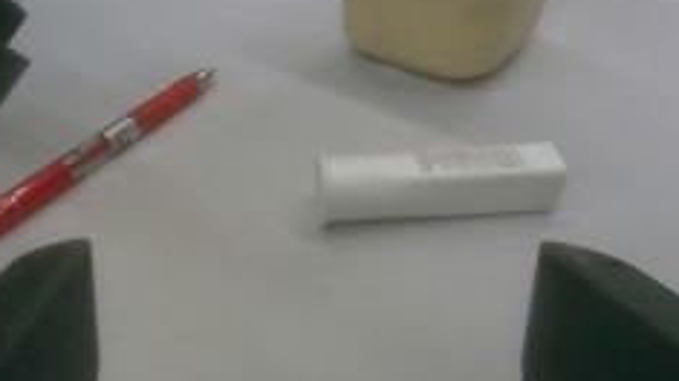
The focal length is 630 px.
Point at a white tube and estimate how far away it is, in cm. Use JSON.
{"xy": [446, 183], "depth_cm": 22.5}
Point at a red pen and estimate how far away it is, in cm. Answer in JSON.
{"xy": [1, 212], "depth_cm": 24.6}
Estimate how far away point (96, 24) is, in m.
0.379
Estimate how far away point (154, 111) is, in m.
0.292
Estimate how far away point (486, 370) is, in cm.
19.0
